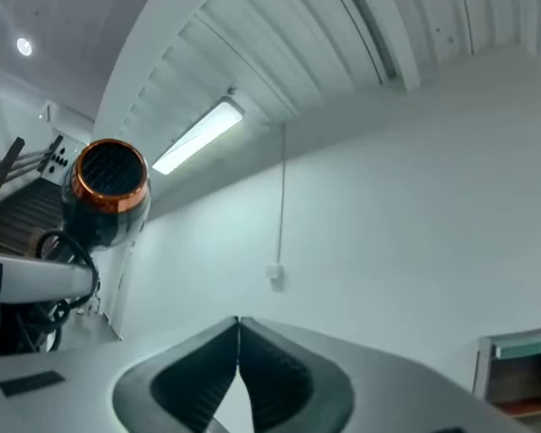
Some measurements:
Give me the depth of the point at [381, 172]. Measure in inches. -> 41 in, roughly.
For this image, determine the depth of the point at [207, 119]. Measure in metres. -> Looks like 1.23 m.
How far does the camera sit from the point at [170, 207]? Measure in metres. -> 2.70 m, roughly.
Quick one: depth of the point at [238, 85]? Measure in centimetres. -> Roughly 138 cm from the viewpoint.
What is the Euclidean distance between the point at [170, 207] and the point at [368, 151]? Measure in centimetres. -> Close to 260 cm.
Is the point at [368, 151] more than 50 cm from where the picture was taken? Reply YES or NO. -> YES
